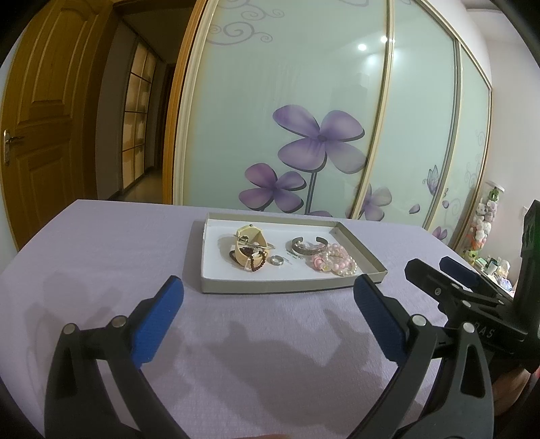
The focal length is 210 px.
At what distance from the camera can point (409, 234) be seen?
0.574 meters

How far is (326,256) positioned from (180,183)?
611 mm

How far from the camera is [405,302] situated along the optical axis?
0.893 feet

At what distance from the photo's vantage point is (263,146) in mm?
756

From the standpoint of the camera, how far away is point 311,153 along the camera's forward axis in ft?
2.651

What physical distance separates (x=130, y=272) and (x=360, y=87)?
99.6 cm

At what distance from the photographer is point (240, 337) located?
7.57 inches

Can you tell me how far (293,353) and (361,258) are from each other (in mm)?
247

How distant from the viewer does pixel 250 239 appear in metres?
0.354

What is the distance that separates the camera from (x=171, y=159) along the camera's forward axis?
675mm

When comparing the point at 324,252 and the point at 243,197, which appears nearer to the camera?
the point at 324,252

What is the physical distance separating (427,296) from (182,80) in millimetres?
913

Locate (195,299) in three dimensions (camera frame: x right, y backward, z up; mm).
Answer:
(-89, -227, -96)

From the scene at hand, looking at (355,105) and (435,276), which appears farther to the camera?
(355,105)

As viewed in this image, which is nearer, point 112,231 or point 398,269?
point 112,231

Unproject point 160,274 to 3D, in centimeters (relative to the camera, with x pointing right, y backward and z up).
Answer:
(-15.0, -24.9, -7.3)

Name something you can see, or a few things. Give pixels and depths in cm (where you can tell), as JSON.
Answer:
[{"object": "bead bracelet", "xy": [253, 261]}, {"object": "cloth-covered table", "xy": [101, 256], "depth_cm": 23.8}, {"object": "small box", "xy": [248, 246], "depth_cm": 31.2}, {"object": "cuff bangle", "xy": [309, 245]}, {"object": "door", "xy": [36, 111]}, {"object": "ring", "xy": [277, 260]}]

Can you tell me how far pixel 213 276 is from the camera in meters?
0.270
